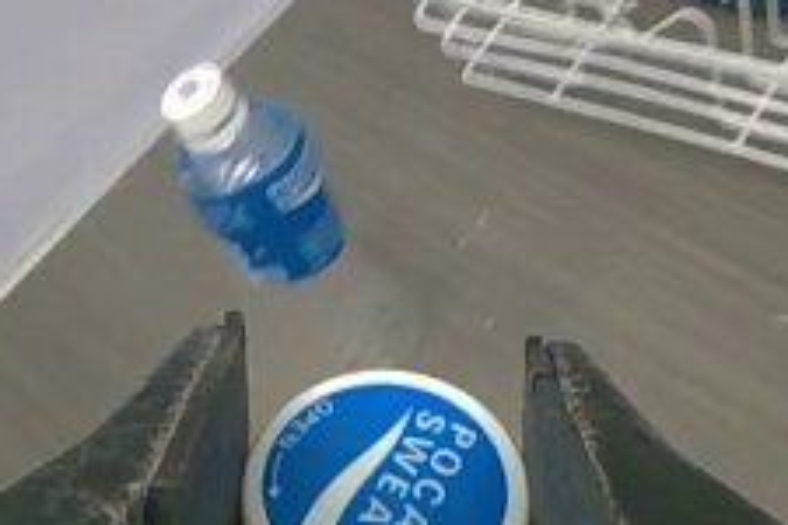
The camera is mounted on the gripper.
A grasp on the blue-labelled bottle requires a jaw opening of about 5.9 centimeters.
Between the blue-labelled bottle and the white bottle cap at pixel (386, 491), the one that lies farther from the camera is the blue-labelled bottle.
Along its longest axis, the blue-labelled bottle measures 10.8 centimeters.
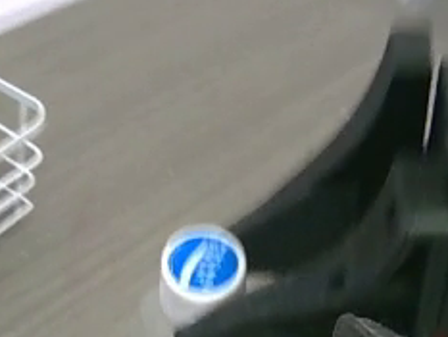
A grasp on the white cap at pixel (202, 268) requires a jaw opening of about 2.9 centimeters.
